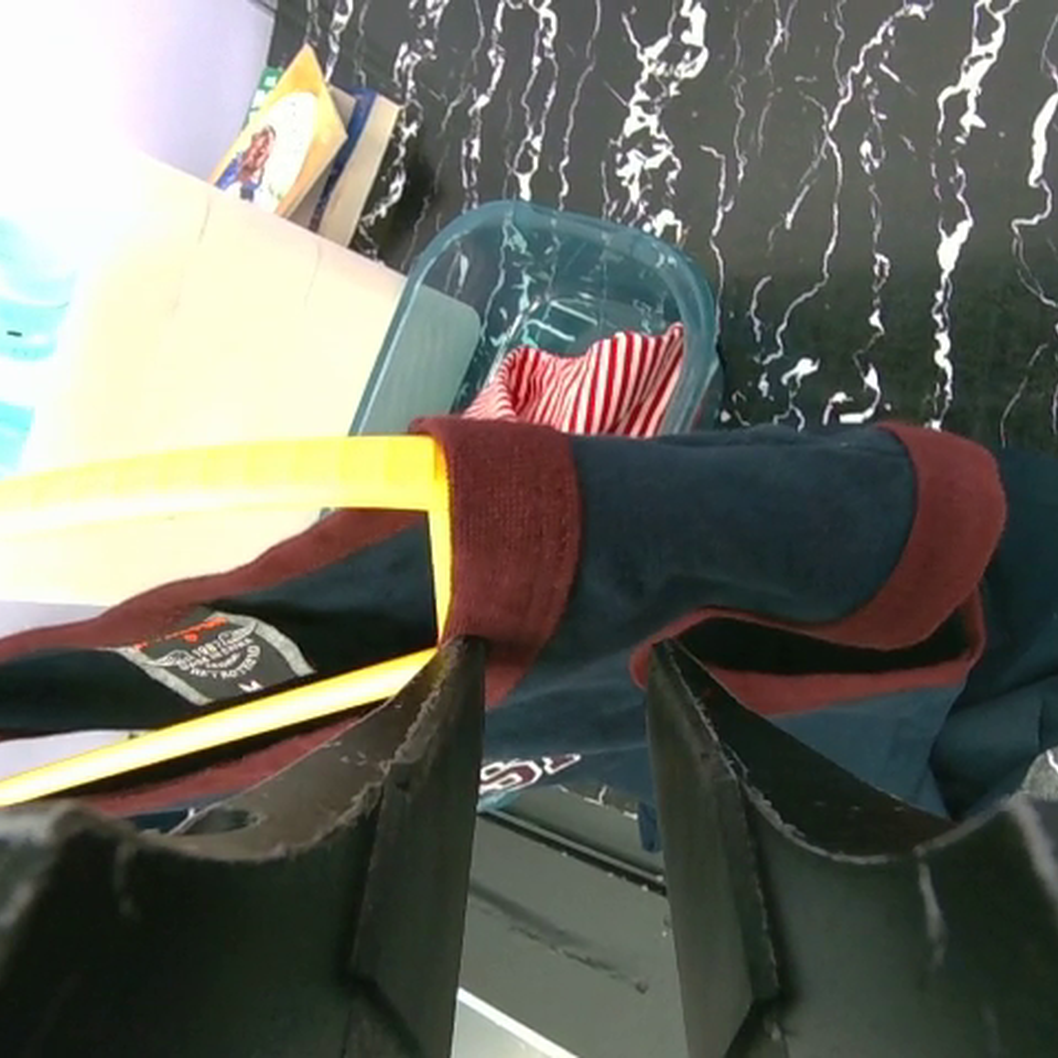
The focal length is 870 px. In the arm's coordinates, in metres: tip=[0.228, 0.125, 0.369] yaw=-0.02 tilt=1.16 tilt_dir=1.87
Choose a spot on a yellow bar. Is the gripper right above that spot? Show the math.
Yellow bar: pixel (184, 474)
Going straight down, the gripper lands at: (558, 650)
Gap right in the picture ≈ -0.015 m
Gap up in the picture ≈ 0.022 m
Picture right, in the arm's axes = (cos(yaw), sin(yaw)) = (cos(-0.02), sin(-0.02)) = (1.000, -0.020)
Picture up, in the arm's axes = (-sin(yaw), cos(yaw)) = (0.020, 1.000)
Move = gap right × picture right + gap up × picture up = -0.015 × (1.000, -0.020) + 0.022 × (0.020, 1.000) = (-0.015, 0.022) m
New position = tip + move = (0.228, 0.125) + (-0.015, 0.022) = (0.213, 0.147) m
Length of the move = √((-0.015)² + 0.022²) = 0.027 m
Lined up (within 0.02 m)? 0.027 ≥ 0.02, so no
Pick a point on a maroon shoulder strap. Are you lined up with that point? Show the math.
Maroon shoulder strap: pixel (505, 530)
Going straight down, the gripper lands at: (558, 650)
Gap right in the picture ≈ 0.010 m (measured parallel to the ground, though from here the point appears left of the landing spot)
Gap up in the picture ≈ 0.016 m
Picture right, in the arm's axes = (cos(yaw), sin(yaw)) = (cos(-0.02), sin(-0.02)) = (1.000, -0.020)
Picture up, in the arm's axes = (-sin(yaw), cos(yaw)) = (0.020, 1.000)
Move = gap right × picture right + gap up × picture up = 0.010 × (1.000, -0.020) + 0.016 × (0.020, 1.000) = (0.010, 0.016) m
New position = tip + move = (0.228, 0.125) + (0.010, 0.016) = (0.238, 0.141) m
Length of the move = √(0.010² + 0.016²) = 0.019 m
Lined up (within 0.02 m)? 0.019 < 0.02, so yes
